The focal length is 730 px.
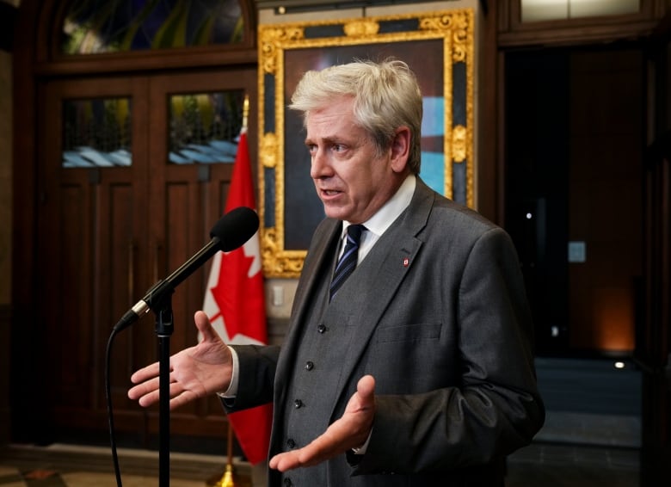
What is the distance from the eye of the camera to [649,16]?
390cm

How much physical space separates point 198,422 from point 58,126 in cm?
205

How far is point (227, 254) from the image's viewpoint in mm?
3730

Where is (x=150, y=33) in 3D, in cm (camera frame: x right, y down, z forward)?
(-114, -129, 448)

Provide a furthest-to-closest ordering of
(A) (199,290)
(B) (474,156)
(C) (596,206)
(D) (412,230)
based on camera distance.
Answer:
(C) (596,206)
(A) (199,290)
(B) (474,156)
(D) (412,230)

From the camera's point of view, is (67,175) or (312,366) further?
(67,175)

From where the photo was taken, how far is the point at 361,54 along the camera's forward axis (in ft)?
12.3

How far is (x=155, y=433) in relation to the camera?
446cm

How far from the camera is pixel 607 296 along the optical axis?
367 inches

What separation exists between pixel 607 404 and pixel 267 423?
339cm

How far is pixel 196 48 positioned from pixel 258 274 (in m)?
1.51

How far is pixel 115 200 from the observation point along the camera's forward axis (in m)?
4.51

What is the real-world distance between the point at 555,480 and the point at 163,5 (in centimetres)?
363

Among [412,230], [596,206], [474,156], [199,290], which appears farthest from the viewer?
[596,206]

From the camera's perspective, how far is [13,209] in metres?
4.59

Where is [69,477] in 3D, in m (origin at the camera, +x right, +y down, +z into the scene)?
(-1.50, 1.32, 4.11)

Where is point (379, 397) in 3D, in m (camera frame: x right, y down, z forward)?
(0.08, 0.26, 1.26)

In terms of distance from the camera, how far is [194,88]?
4383 millimetres

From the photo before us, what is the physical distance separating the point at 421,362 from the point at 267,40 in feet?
9.46

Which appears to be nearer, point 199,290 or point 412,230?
point 412,230

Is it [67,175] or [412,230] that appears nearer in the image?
[412,230]

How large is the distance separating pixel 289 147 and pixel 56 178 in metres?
1.68

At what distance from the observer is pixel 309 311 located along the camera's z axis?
162 cm
